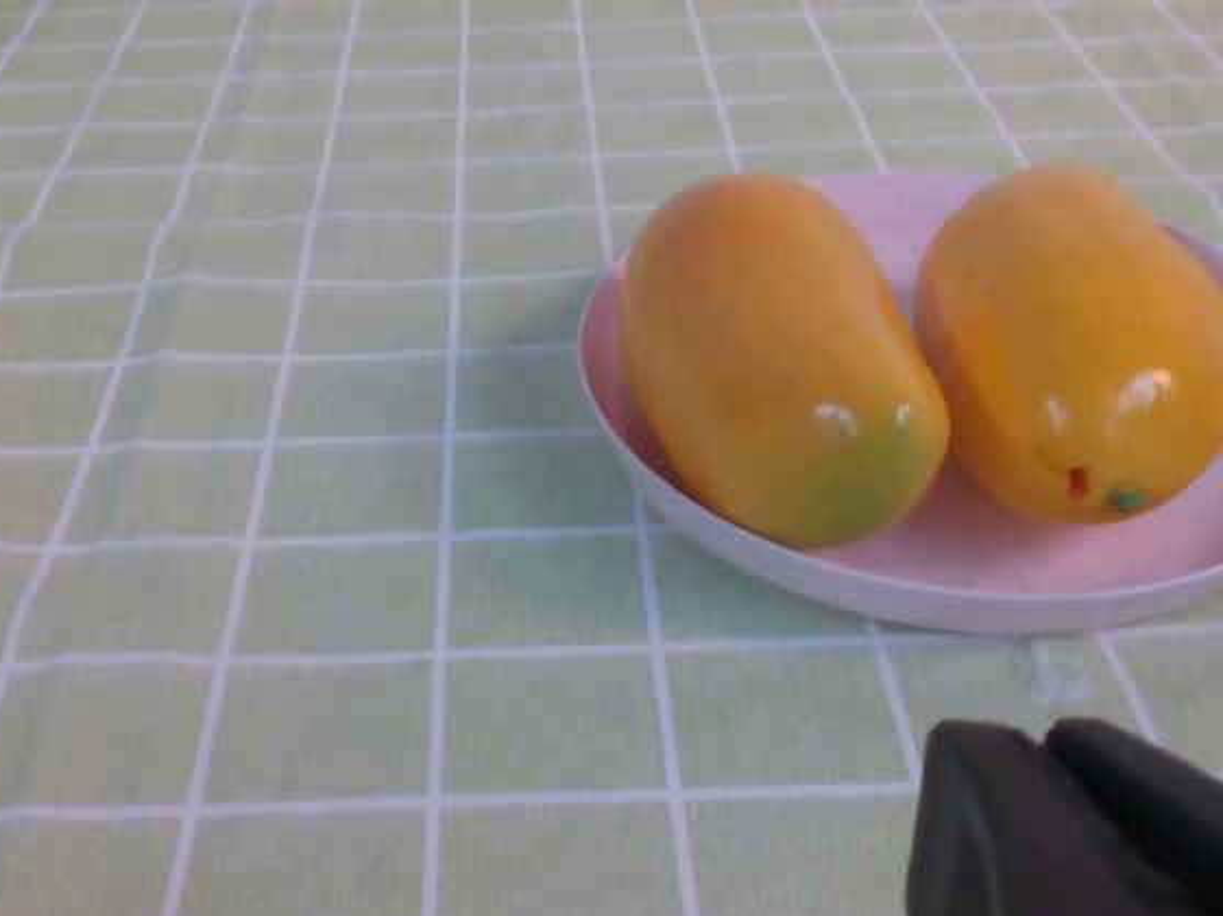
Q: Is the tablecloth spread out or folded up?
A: spread out
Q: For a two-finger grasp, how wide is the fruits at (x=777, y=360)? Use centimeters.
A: Probably around 6.1 centimeters.
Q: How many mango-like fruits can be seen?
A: There are two mango-like fruits.
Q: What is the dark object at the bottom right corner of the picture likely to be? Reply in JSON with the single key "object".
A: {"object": "gripper"}
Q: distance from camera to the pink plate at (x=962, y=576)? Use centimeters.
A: I'd estimate 29.9 centimeters.
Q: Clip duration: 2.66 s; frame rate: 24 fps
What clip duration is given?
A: 2.66 s
